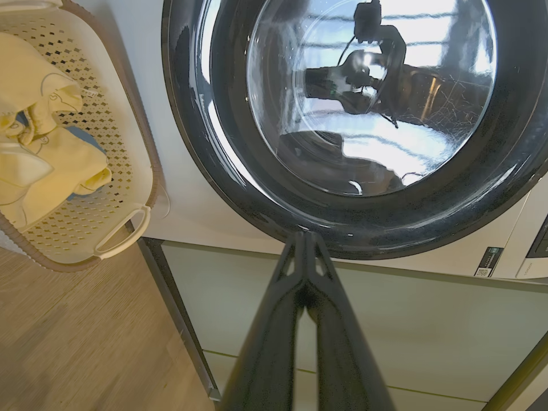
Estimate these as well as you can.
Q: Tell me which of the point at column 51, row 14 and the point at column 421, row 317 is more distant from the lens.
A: The point at column 421, row 317
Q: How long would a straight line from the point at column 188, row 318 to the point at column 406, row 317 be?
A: About 540 mm
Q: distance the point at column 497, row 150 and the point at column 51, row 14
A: About 546 mm
